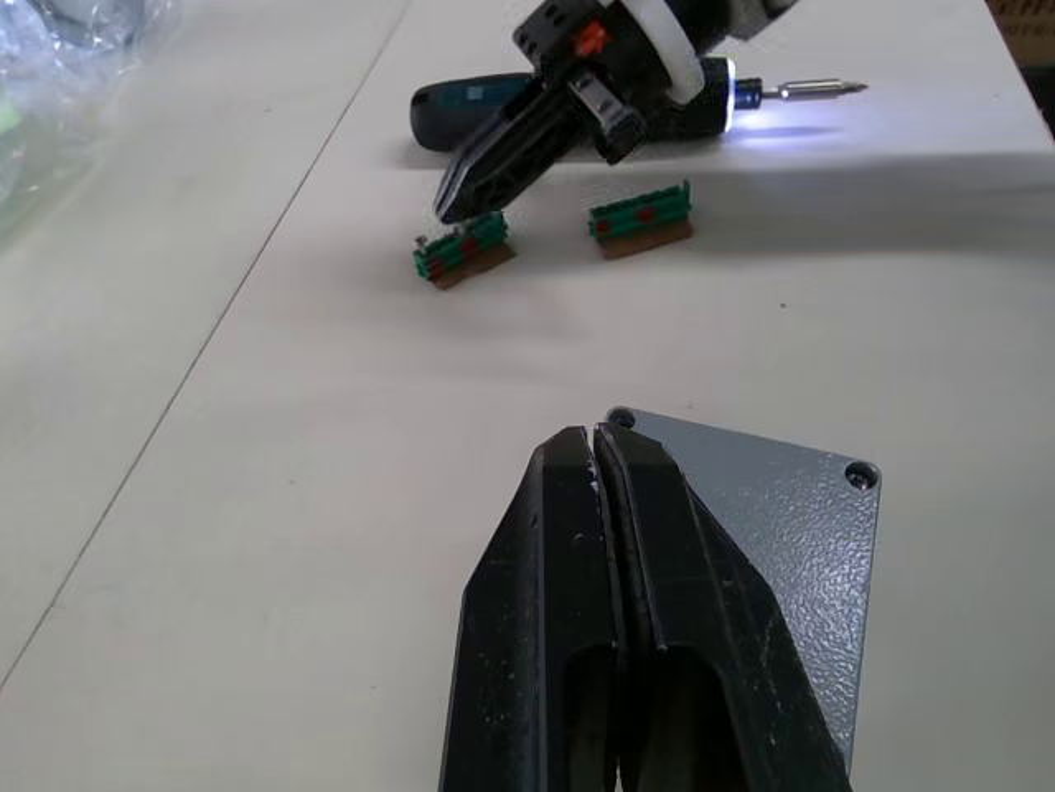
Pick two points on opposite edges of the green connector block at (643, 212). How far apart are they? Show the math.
Actual size ≈ 4.8 cm
Edge pixels: (591, 228), (690, 198)
Size in pixels = √((690 − 591)² + (228 − 198)²) = 103 px
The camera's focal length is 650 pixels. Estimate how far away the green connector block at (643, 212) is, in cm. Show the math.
Depth = focal length × actual size ÷ size in pixels = 650 × 4.8 ÷ 103 = 30.3 cm
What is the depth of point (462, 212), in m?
0.292
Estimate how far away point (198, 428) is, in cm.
28.1
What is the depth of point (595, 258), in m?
0.308
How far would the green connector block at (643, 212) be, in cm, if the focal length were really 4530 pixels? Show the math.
Depth = focal length × actual size ÷ size in pixels = 4530 × 4.8 ÷ 103 = 211.1 cm
